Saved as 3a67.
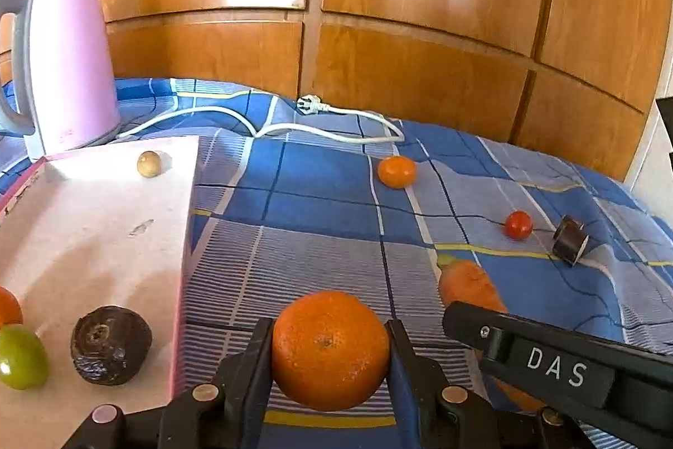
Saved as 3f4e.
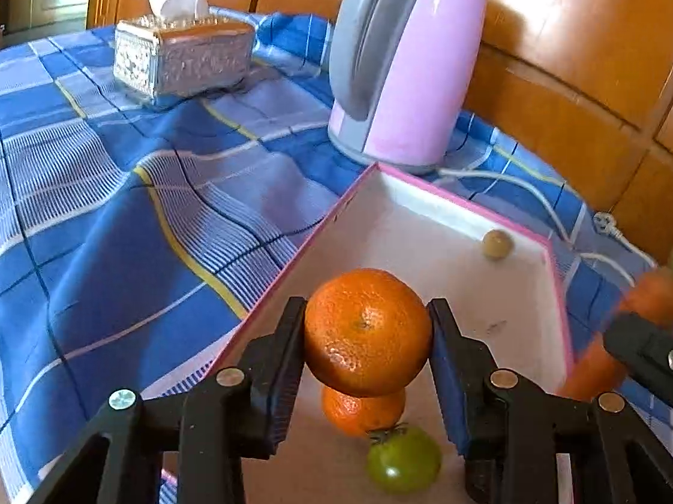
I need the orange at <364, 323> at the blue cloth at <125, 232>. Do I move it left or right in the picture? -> left
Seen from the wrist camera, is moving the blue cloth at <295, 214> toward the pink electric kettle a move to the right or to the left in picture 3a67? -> left
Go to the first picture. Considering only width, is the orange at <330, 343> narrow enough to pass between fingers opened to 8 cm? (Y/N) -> Y
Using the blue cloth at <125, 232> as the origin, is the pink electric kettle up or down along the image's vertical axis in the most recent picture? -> up
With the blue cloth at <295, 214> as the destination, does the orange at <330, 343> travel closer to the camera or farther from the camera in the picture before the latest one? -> farther
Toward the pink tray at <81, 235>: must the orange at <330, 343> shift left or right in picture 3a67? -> left
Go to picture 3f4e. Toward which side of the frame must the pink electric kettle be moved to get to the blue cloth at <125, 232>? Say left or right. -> left
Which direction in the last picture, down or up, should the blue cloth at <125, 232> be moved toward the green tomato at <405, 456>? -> down
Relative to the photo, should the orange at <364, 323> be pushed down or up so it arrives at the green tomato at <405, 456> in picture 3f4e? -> down
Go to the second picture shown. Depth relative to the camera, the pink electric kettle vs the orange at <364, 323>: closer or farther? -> farther
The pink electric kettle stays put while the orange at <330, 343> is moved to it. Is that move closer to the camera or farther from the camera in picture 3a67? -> farther
